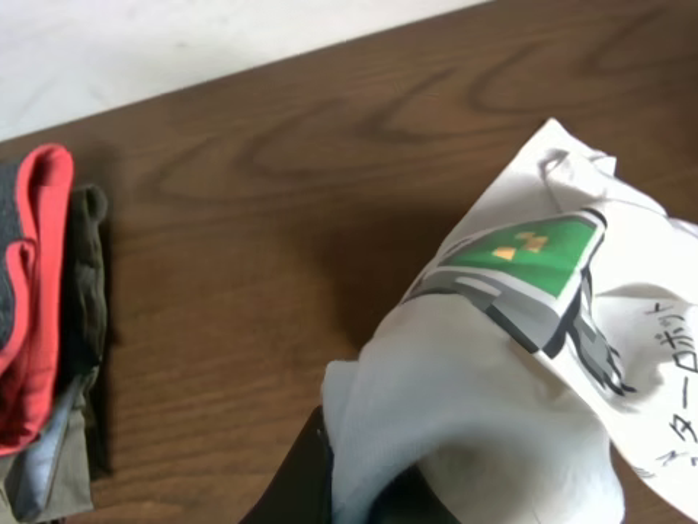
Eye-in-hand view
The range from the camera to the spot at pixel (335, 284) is 361 mm.
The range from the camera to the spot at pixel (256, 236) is 382 mm.
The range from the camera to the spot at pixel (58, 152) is 327 mm.
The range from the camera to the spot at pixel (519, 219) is 365 mm.
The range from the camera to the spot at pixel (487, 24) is 442 mm.
